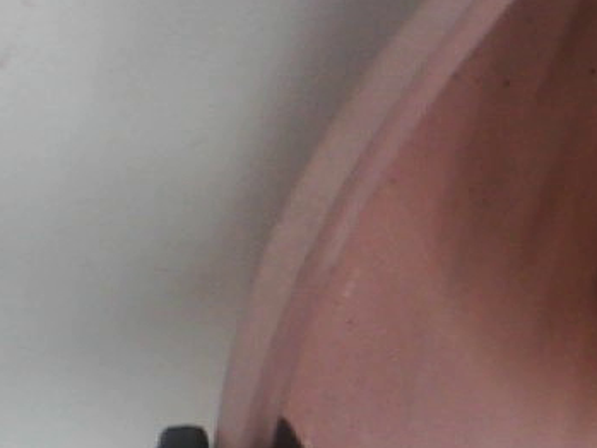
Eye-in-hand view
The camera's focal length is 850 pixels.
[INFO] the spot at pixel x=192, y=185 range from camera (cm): 16.5
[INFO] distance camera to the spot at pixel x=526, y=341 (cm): 14.9
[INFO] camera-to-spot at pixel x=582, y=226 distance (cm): 14.7
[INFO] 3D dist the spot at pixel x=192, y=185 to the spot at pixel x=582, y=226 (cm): 7.0
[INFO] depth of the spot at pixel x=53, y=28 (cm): 14.9
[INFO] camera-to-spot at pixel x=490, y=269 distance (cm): 14.2
